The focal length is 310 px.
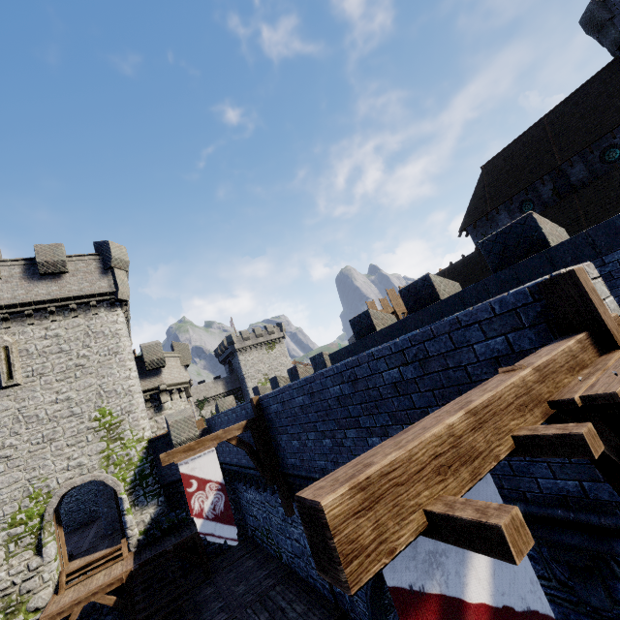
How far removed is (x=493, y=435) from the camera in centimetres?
179

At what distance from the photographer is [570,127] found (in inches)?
982

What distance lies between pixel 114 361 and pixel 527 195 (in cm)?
3409

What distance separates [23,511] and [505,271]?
872 inches

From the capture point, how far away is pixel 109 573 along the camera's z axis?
13938mm

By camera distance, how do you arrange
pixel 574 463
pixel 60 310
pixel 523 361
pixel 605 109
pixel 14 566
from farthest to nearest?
pixel 605 109 → pixel 60 310 → pixel 14 566 → pixel 574 463 → pixel 523 361

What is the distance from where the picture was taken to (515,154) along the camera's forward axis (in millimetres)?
29031

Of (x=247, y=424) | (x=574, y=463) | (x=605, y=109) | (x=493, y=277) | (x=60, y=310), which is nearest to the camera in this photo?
(x=574, y=463)

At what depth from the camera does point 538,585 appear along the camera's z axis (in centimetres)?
204

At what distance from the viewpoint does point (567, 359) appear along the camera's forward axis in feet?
8.22

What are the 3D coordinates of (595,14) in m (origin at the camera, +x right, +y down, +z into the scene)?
(19.53, -20.26, 21.22)

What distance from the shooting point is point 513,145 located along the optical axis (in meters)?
29.7

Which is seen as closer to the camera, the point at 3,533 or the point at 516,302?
the point at 516,302

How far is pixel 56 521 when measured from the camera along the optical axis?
15.8 meters

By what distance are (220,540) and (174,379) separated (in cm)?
1760

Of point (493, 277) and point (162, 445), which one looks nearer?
point (493, 277)

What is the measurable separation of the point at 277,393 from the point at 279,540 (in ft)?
27.1

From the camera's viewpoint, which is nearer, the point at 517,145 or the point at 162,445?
the point at 162,445

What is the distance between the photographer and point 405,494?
1.39 metres

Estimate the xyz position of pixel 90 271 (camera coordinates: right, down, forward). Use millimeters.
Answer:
(-13725, -2394, 19391)

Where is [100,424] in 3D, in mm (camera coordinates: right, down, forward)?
(-11628, 6365, 17188)

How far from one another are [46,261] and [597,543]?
24207 millimetres

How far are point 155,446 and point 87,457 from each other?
322cm
